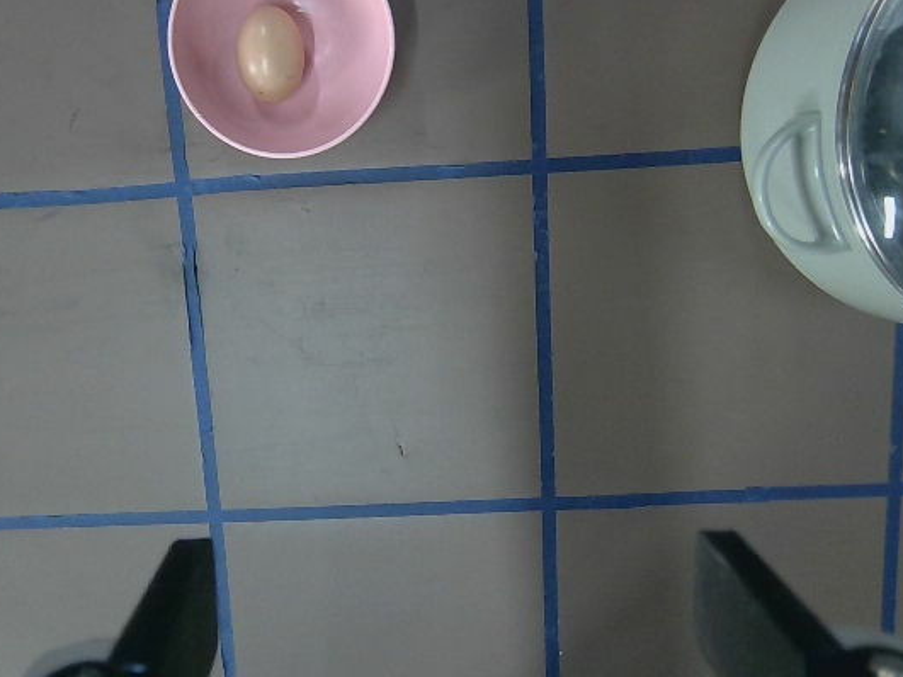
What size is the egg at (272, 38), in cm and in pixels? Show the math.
Real span: about 6.0 cm
Endpoints: (272, 5), (272, 102)
Apparent span = 102 - 5 = 97 px
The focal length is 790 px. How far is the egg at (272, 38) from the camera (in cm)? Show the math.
Distance = focal length * real span / apparent span = 790 * 6.0 / 97 = 48.9 cm
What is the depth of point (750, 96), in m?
0.478
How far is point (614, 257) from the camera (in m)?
0.527
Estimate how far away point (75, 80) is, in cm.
52.4
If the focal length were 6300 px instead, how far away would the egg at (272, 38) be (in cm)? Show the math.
Distance = focal length * real span / apparent span = 6300 * 6.0 / 97 = 389.7 cm
